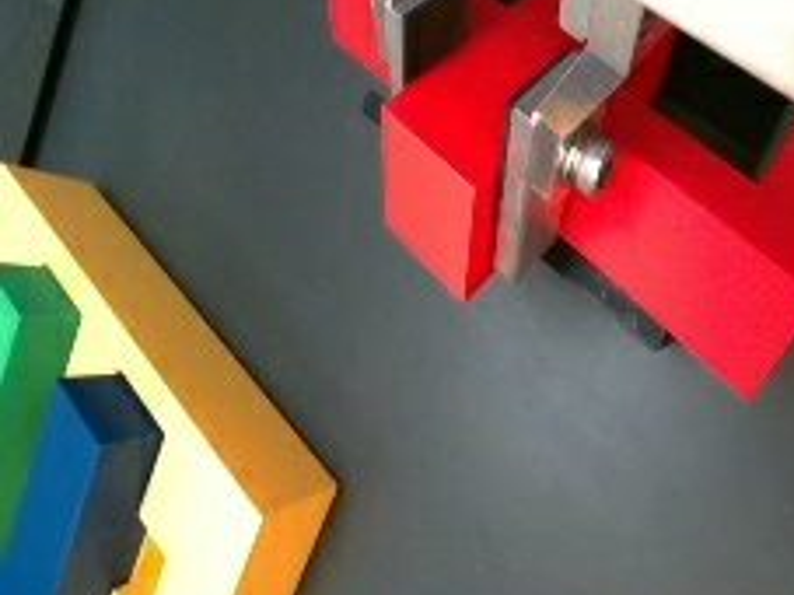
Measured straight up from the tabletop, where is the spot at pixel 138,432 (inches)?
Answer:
~2.5 inches.
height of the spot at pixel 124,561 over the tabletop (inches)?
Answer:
~2.0 inches.
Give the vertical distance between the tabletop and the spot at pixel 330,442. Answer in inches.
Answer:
~0.0 inches.
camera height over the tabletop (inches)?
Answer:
~8.6 inches.
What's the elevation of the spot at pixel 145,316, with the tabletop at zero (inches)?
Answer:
~1.5 inches.
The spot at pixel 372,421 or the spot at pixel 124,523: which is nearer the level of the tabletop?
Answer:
The spot at pixel 372,421.
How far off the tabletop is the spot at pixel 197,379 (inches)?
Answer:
~1.4 inches.
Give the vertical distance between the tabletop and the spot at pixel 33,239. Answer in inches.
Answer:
~2.2 inches.
